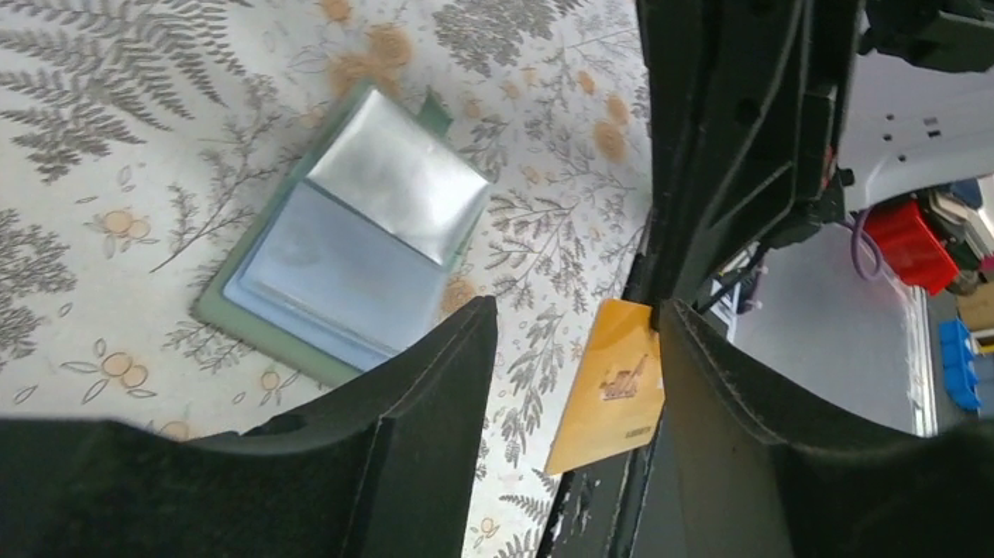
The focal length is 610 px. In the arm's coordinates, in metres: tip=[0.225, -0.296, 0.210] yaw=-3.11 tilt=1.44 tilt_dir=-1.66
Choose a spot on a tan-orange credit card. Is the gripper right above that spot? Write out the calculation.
Tan-orange credit card: pixel (615, 402)
Going straight down, the gripper lands at: (288, 426)
Offset right in the image: about 0.047 m
Offset up in the image: about -0.011 m, after correcting for the viewing angle (in raw pixels, the point is above the landing spot)
Image right, in the arm's axes = (cos(yaw), sin(yaw)) = (cos(-3.11), sin(-3.11)) = (-1.000, -0.032)
Image up, in the arm's axes = (-sin(yaw), cos(yaw)) = (0.032, -1.000)
Move = offset right * image right + offset up * image up = 0.047 * (-1.000, -0.032) + (-0.011) * (0.032, -1.000) = (-0.047, 0.009) m
New position = tip + move = (0.225, -0.296) + (-0.047, 0.009) = (0.178, -0.287) m
Distance to move = sqrt((-0.047)^2 + 0.009^2) = 0.048 m
Lined up (within 0.02 m)? 0.048 >= 0.02, so no
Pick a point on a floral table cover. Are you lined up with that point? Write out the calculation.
Floral table cover: pixel (199, 2)
Going straight down, the gripper lands at: (288, 426)
Offset right in the image: about -0.096 m
Offset up in the image: about 0.199 m
Image right, in the arm's axes = (cos(yaw), sin(yaw)) = (cos(-3.11), sin(-3.11)) = (-1.000, -0.032)
Image up, in the arm's axes = (-sin(yaw), cos(yaw)) = (0.032, -1.000)
Move = offset right * image right + offset up * image up = -0.096 * (-1.000, -0.032) + 0.199 * (0.032, -1.000) = (0.102, -0.196) m
New position = tip + move = (0.225, -0.296) + (0.102, -0.196) = (0.327, -0.492) m
Distance to move = sqrt(0.102^2 + (-0.196)^2) = 0.221 m
Lined up (within 0.02 m)? 0.221 >= 0.02, so no
